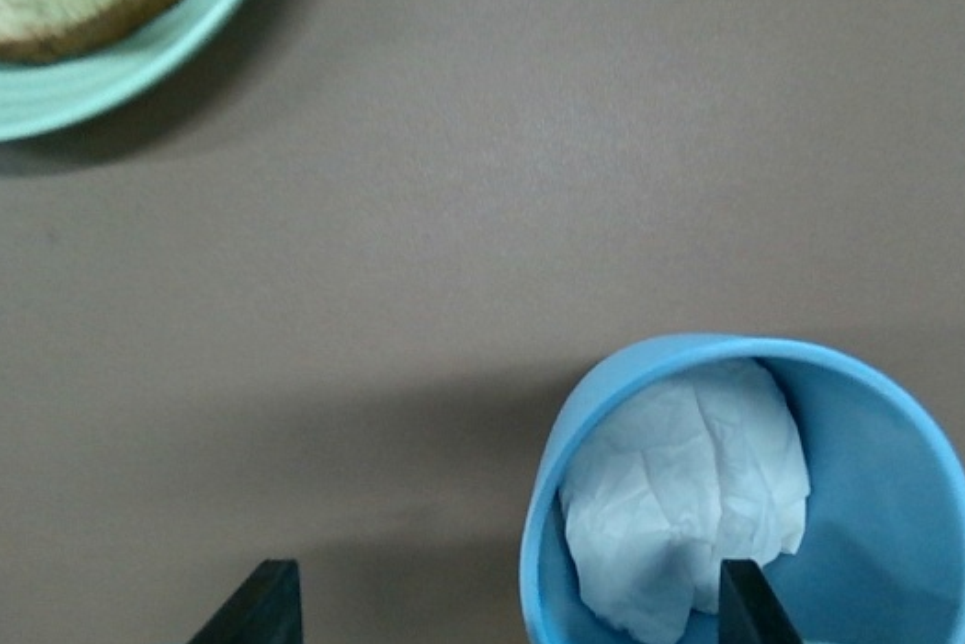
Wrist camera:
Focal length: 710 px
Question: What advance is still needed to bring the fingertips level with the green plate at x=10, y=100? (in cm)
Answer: About 4.9 centimetres.

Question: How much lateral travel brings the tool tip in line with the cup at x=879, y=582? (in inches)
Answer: Right 3.0 inches.

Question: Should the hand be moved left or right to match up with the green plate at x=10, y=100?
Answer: Left.

